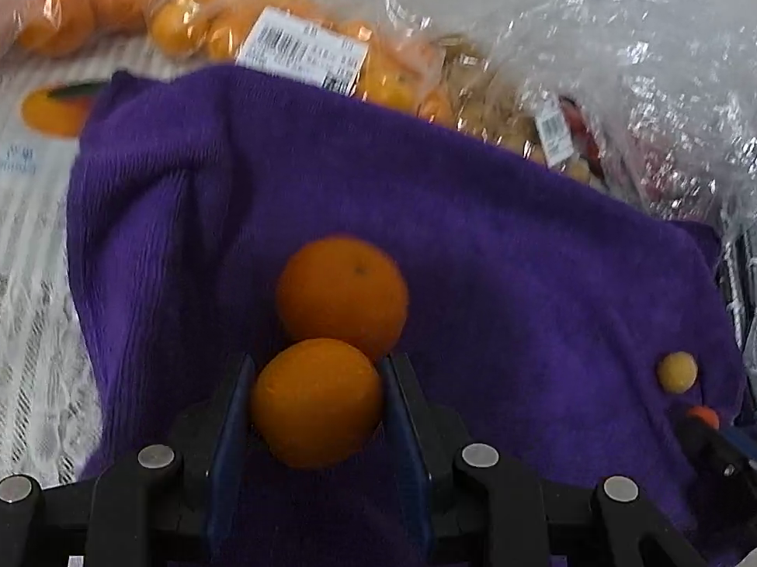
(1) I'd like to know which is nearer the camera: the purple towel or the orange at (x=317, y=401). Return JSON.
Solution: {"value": "orange"}
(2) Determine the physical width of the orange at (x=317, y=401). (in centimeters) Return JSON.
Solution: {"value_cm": 3.1}
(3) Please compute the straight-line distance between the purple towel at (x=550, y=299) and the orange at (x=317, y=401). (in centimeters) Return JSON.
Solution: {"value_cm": 15.4}
